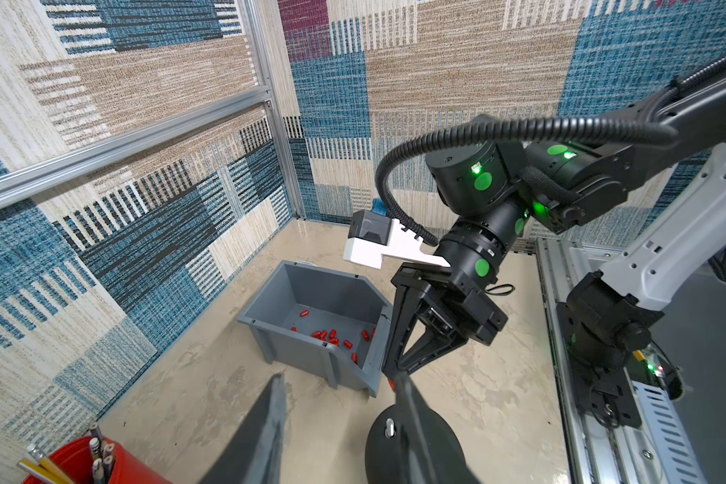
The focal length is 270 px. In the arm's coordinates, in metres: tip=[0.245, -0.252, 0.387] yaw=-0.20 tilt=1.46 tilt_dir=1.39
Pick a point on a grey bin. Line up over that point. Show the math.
Grey bin: at (290, 352)
Going straight down, the gripper lands: below the image
Error right in the image ≈ -0.143 m
Error up in the image ≈ 0.237 m
Image right, in the arm's axes = (cos(yaw), sin(yaw)) = (cos(-0.20), sin(-0.20)) = (0.980, -0.199)
Image up, in the arm's axes = (-sin(yaw), cos(yaw)) = (0.199, 0.980)
Move = error right * image right + error up * image up = -0.143 * (0.980, -0.199) + 0.237 * (0.199, 0.980) = (-0.093, 0.261) m
Target = tip + move = (0.245, -0.252) + (-0.093, 0.261) = (0.152, 0.009) m
Distance to move = sqrt((-0.093)^2 + 0.261^2) = 0.277 m
Lined up to begin with (within 0.02 m)? 0.277 >= 0.02, so no
